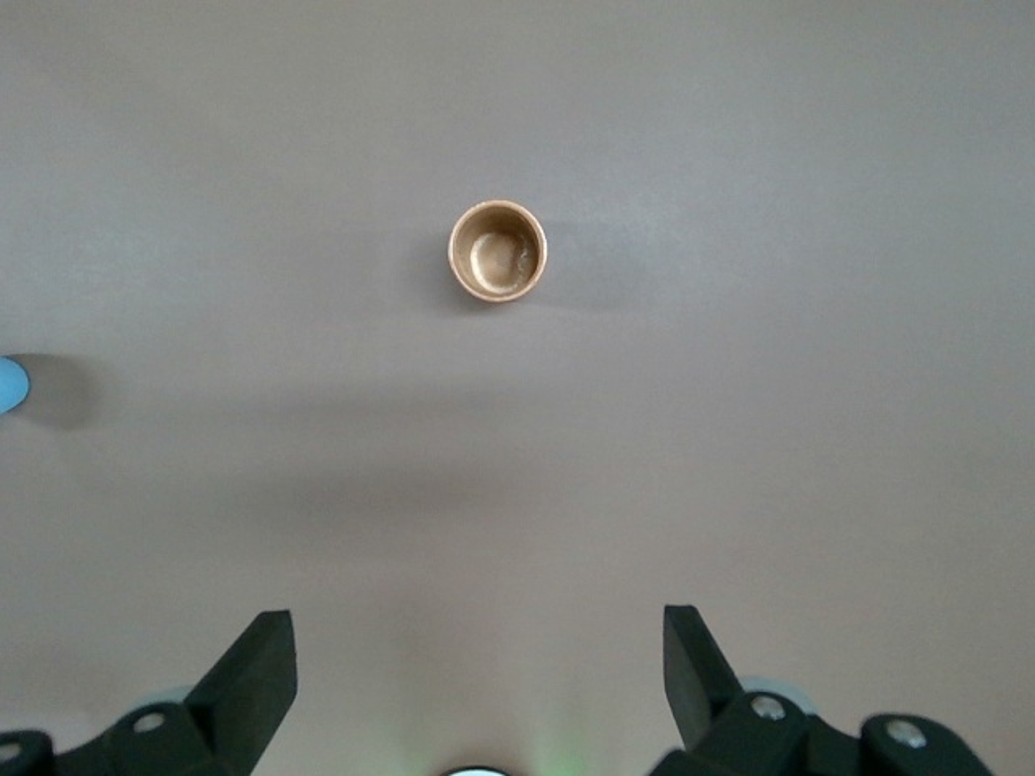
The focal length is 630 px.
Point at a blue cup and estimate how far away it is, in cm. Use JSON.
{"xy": [7, 385], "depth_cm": 62.3}
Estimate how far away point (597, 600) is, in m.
0.687
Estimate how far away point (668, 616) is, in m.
0.146
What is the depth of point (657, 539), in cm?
67.5
